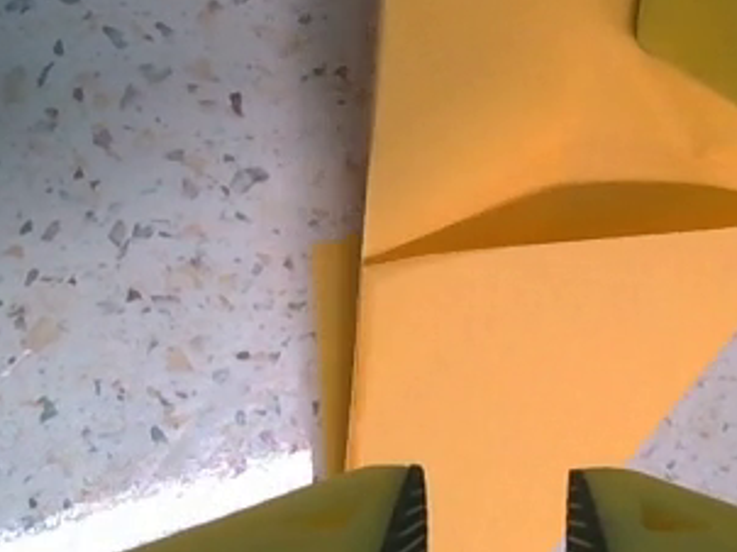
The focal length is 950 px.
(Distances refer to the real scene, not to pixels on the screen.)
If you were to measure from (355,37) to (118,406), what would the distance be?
0.223 feet

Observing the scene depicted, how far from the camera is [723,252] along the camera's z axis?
0.614 ft

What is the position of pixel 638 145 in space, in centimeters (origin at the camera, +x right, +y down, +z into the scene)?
(5.1, -2.5, 17.5)

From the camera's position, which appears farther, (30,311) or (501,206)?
(501,206)

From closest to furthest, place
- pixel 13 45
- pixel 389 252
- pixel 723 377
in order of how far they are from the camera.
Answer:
pixel 13 45
pixel 389 252
pixel 723 377

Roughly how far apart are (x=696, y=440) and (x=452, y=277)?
3.04 inches

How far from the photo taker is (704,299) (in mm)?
190

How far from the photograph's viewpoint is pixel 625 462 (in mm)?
198

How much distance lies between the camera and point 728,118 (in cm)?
17.6

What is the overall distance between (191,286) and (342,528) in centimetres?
8.1

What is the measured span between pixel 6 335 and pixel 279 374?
0.042 meters

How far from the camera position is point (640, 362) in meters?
0.189

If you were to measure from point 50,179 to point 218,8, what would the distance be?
0.035 metres

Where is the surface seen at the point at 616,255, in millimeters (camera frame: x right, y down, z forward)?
(47, -4, 177)

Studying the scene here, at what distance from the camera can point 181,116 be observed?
0.478ft

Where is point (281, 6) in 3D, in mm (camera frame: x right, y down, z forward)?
(-13, -42, 147)

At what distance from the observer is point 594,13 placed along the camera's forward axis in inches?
6.49

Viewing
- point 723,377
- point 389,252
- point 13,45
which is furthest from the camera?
point 723,377

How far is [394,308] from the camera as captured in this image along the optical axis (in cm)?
16.5

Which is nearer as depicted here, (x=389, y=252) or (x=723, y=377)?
(x=389, y=252)

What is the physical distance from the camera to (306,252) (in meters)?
0.159

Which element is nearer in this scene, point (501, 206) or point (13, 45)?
point (13, 45)

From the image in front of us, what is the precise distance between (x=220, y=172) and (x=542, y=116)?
58 millimetres
